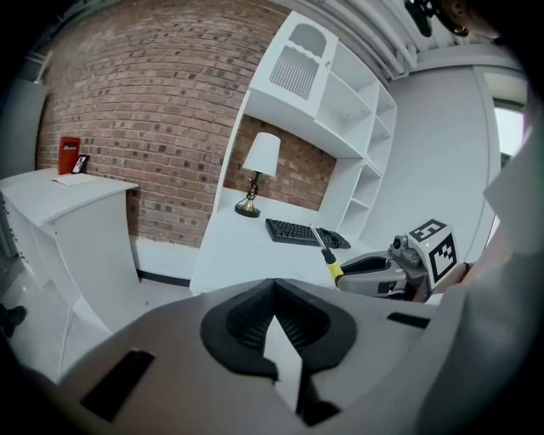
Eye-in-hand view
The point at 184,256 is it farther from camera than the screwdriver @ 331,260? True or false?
True.
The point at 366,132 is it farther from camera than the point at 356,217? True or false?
False.
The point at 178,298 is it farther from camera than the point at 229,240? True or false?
True.
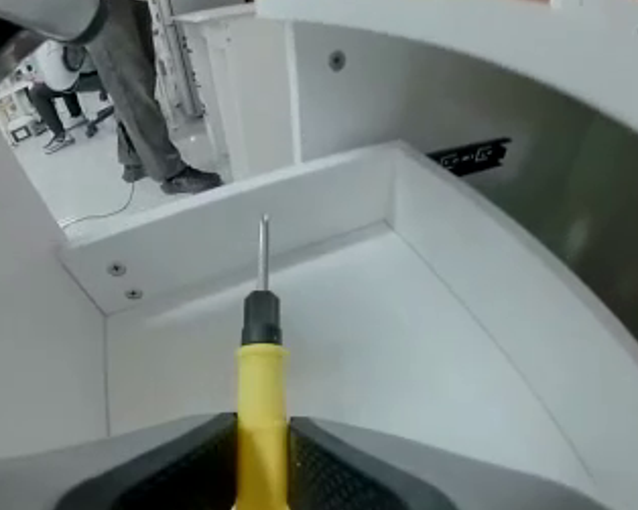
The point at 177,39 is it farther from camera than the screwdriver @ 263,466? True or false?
True.
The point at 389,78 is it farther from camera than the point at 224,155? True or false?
False.
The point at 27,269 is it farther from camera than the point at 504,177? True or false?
False.
